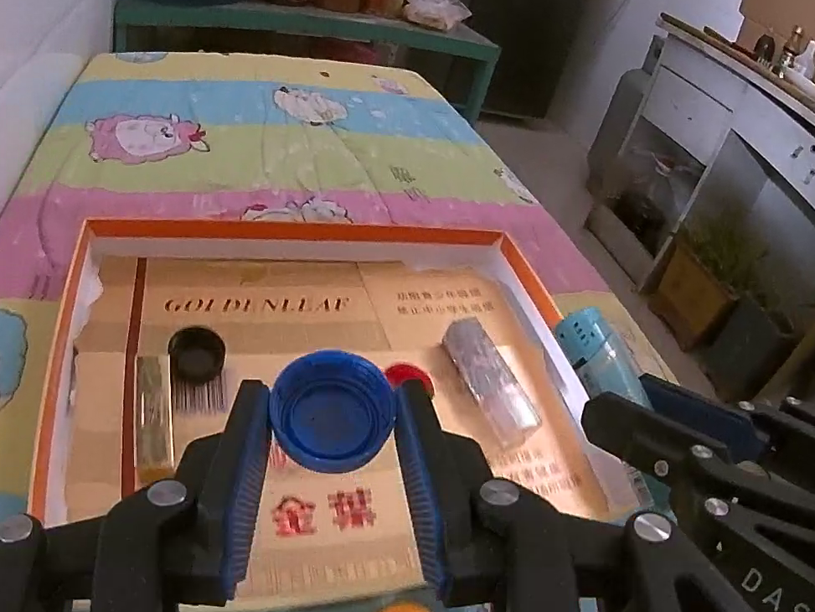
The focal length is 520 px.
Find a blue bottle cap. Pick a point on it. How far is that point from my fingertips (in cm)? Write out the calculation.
Where the fingertips would meet: pixel (332, 395), depth ≈ 13.1 cm
Blue bottle cap: pixel (333, 403), depth ≈ 12.1 cm
Forward = object depth − fingertip depth = 12.1 − 13.1 = -1.0 cm
Right of the fingertips ≈ 0.0 cm
Down from the fingertips ≈ -0.1 cm
Straight-line distance = √(forward² + right² + down²) = √((-1.0)² + 0.0² + (-0.1)²) = 1.0 cm
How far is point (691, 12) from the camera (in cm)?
149.0
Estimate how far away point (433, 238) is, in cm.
36.3
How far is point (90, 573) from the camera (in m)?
0.060
